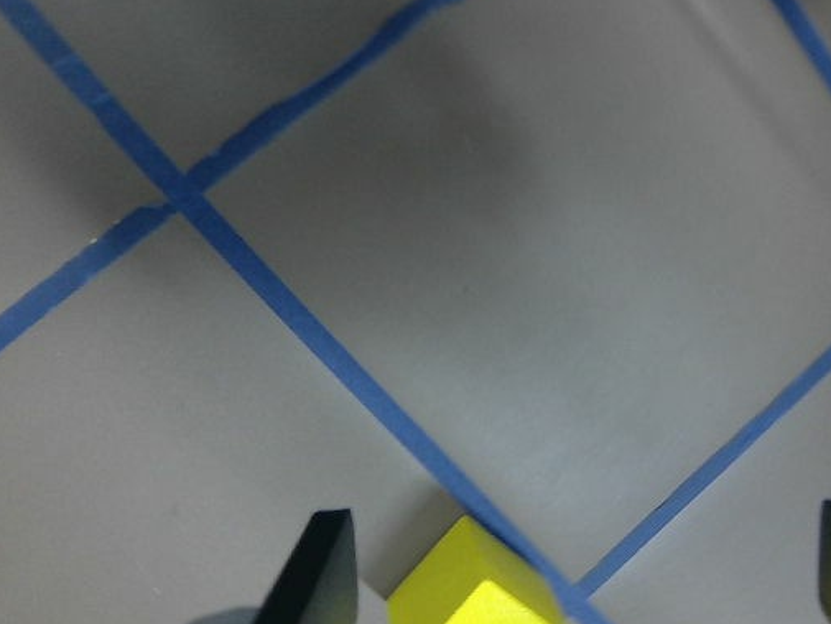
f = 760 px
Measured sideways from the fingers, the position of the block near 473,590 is 3.1 centimeters to the left.
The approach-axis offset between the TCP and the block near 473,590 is 10.6 centimeters.
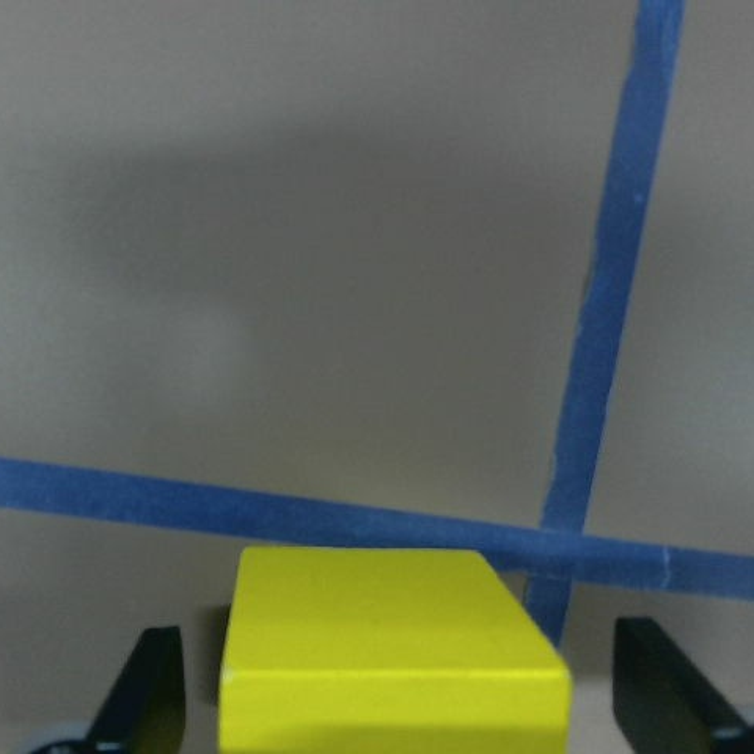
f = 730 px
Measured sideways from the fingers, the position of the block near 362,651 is 0.8 centimeters to the left.
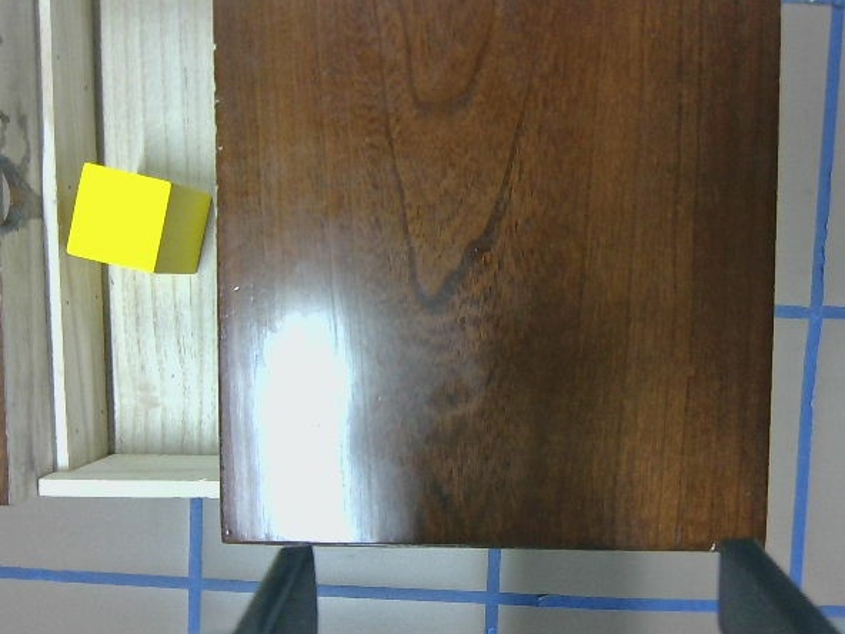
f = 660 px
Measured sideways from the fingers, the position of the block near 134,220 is 18.5 centimeters to the left.
